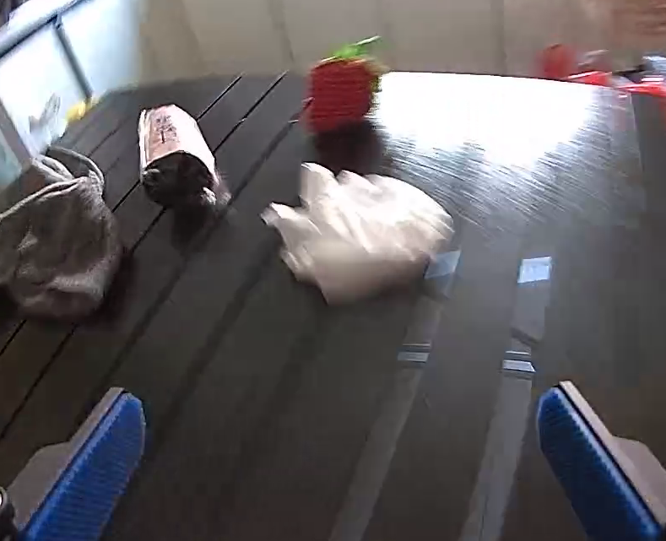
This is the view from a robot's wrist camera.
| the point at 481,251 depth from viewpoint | 12.7 inches |
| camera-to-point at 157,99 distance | 23.8 inches |
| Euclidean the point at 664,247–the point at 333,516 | 10.1 inches |
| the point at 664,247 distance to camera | 11.3 inches |
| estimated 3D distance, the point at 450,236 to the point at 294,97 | 10.7 inches |
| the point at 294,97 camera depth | 20.6 inches |
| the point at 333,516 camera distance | 8.9 inches |
